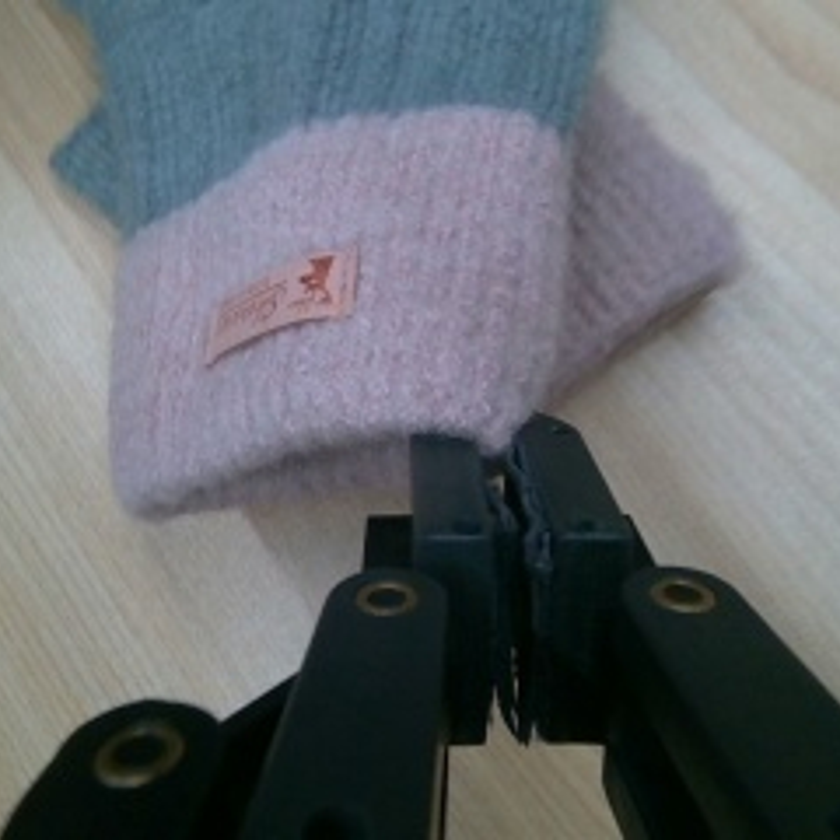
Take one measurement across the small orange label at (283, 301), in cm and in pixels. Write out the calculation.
Real size ≈ 2.6 cm
Opposite edges: (213, 327), (354, 276)
Size in the image = √((354 − 213)² + (327 − 276)²) = 150 px
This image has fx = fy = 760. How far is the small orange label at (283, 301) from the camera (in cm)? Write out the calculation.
Depth = focal length × real size ÷ size in the image = 760 × 2.6 ÷ 150 = 13.2 cm
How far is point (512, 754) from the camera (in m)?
0.140
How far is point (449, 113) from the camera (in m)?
0.129
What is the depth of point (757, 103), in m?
0.157
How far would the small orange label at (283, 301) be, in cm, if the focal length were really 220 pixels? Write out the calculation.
Depth = focal length × real size ÷ size in the image = 220 × 2.6 ÷ 150 = 3.8 cm
